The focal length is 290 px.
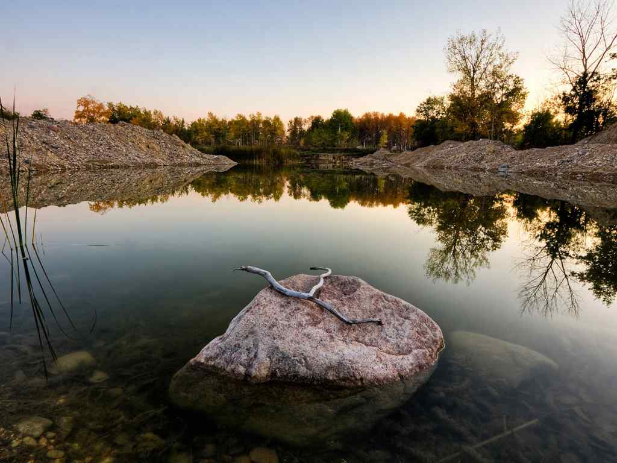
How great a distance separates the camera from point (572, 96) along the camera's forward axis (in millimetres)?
31719

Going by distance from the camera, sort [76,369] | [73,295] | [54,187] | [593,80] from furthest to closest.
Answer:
1. [593,80]
2. [54,187]
3. [73,295]
4. [76,369]

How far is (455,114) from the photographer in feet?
163

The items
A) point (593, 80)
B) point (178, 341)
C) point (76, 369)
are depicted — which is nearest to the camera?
point (76, 369)

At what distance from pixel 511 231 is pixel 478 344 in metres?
7.12

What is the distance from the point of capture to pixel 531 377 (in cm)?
335

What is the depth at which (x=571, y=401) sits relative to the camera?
299cm

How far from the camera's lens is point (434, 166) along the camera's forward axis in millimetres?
44531

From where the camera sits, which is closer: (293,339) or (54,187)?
(293,339)

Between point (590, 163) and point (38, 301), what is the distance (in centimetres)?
3353

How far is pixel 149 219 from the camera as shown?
419 inches

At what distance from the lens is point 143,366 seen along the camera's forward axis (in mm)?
3436

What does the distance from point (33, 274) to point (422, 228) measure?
10.4 m

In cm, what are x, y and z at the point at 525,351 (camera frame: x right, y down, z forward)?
(283, 157, 379)

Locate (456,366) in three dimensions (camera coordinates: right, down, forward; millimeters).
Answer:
(1821, 1658, 3580)

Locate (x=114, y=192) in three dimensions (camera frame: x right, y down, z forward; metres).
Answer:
(-11.05, -2.24, 16.53)

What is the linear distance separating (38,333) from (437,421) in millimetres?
5003

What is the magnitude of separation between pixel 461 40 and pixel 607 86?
75.3ft

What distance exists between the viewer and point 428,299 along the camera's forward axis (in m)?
5.25

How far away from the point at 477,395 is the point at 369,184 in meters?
22.9

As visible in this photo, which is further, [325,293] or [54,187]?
[54,187]

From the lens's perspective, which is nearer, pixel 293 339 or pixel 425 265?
pixel 293 339

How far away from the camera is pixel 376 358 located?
11.4 ft
